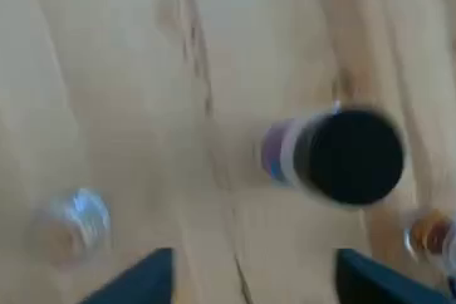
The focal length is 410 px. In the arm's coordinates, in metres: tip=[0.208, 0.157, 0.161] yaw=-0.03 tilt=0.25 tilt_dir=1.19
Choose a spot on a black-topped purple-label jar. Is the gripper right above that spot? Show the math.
Black-topped purple-label jar: at (334, 156)
Going straight down, the gripper lands at: (212, 190)
Error right in the image ≈ 0.045 m
Error up in the image ≈ 0.026 m
Image right, in the arm's axes = (cos(yaw), sin(yaw)) = (cos(-0.03), sin(-0.03)) = (1.000, -0.030)
Image up, in the arm's axes = (-sin(yaw), cos(yaw)) = (0.030, 1.000)
Move = error right × image right + error up × image up = 0.045 × (1.000, -0.030) + 0.026 × (0.030, 1.000) = (0.046, 0.025) m
Target = tip + move = (0.208, 0.157) + (0.046, 0.025) = (0.254, 0.182) m
Length of the move = √(0.046² + 0.025²) = 0.052 m
Lined up (within 0.02 m)? 0.052 ≥ 0.02, so no
